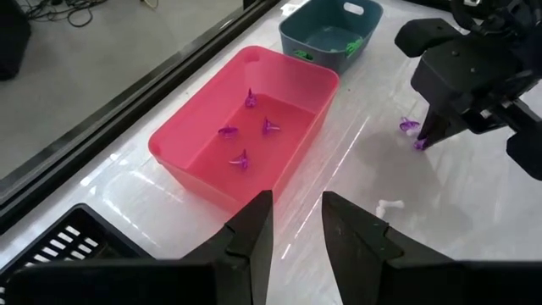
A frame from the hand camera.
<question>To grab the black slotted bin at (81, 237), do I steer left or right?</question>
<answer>Hmm, left.</answer>
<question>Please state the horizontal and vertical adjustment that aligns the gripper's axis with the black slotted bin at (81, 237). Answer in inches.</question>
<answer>Go 7.1 inches left and 3.7 inches down.</answer>
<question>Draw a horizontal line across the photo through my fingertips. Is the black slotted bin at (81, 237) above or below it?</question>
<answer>The black slotted bin at (81, 237) appears below the fingertips in the photo.</answer>
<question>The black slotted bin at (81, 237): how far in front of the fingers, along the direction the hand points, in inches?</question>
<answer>Around 4.0 inches forward.</answer>
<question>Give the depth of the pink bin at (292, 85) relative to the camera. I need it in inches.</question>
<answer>It's about 13.5 inches away.</answer>
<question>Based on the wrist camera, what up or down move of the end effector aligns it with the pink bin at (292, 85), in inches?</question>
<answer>Go 0.8 inches up.</answer>
